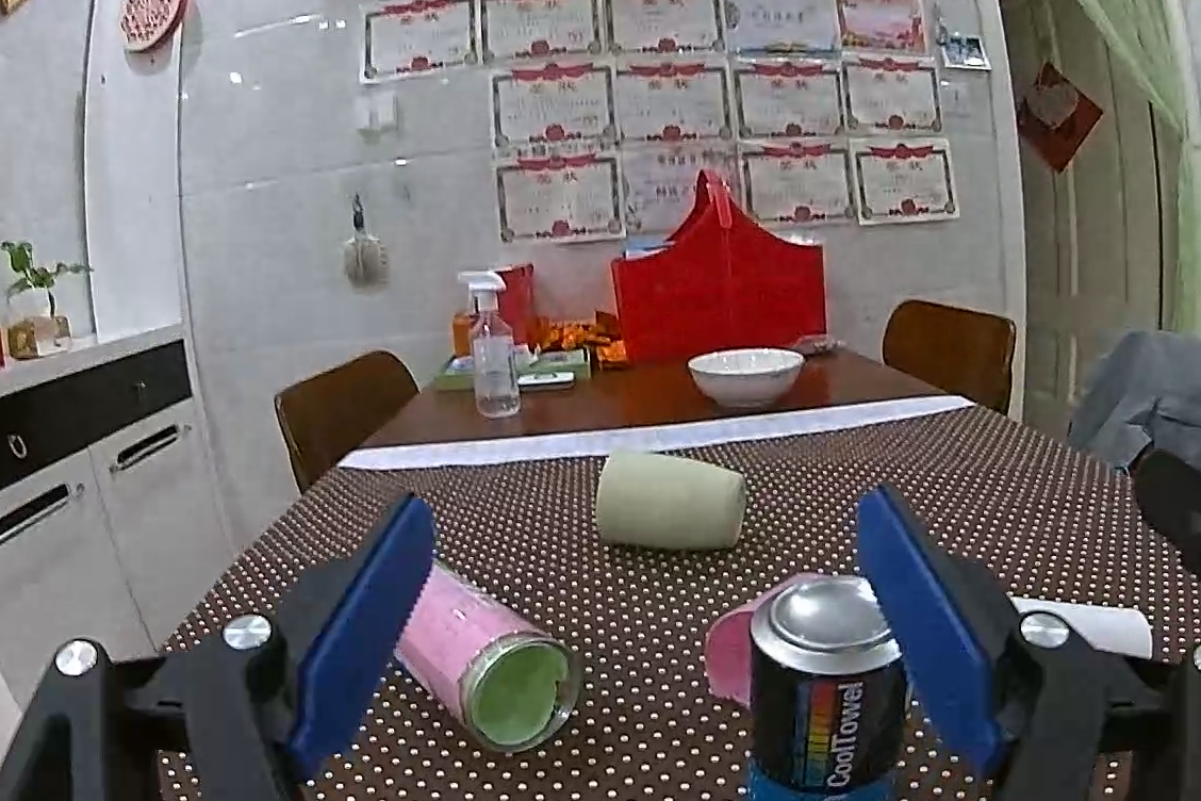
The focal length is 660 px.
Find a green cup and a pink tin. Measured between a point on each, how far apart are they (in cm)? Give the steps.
Green cup: at (671, 503), depth ~ 48.5 cm
Pink tin: at (482, 668), depth ~ 27.5 cm
Gap across the image ~ 10.2 cm
Depth gap = 48.5 - 27.5 = 21.0 cm
Total distance = sqrt(gap across the image**2 + depth gap**2) = sqrt(10.2**2 + 21.0**2) = 23.3 cm
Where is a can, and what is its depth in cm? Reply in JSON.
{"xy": [828, 721], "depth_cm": 19.4}
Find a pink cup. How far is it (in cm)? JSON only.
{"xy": [733, 652], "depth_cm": 32.3}
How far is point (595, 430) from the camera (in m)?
0.849
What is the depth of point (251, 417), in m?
1.420
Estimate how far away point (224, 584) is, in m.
0.438
